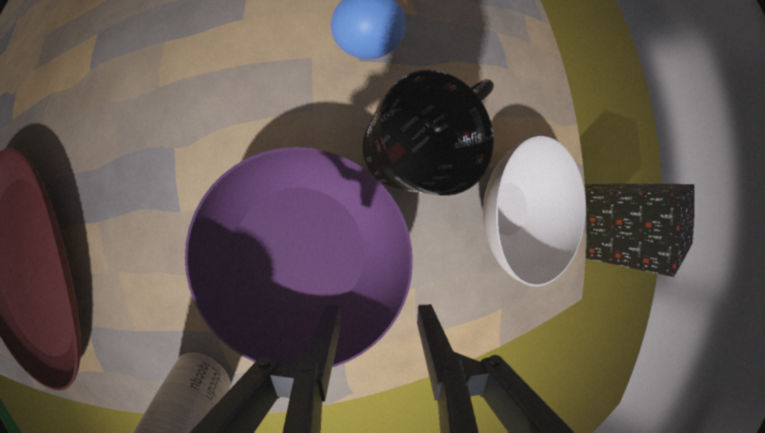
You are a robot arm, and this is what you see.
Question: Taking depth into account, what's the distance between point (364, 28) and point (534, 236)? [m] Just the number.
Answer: 0.242

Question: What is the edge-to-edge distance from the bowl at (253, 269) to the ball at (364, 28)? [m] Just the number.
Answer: 0.083

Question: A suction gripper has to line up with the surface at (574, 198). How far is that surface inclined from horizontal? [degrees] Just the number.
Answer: 74

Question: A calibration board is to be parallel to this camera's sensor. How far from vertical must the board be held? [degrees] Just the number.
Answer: 73

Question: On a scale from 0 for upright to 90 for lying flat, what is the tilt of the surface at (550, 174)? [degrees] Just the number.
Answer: 37

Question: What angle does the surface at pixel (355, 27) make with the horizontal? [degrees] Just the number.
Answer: 51

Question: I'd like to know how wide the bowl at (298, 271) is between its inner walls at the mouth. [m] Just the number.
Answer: 0.134

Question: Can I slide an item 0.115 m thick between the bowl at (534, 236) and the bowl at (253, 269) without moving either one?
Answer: no

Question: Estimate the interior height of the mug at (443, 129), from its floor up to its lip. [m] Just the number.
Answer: 0.061

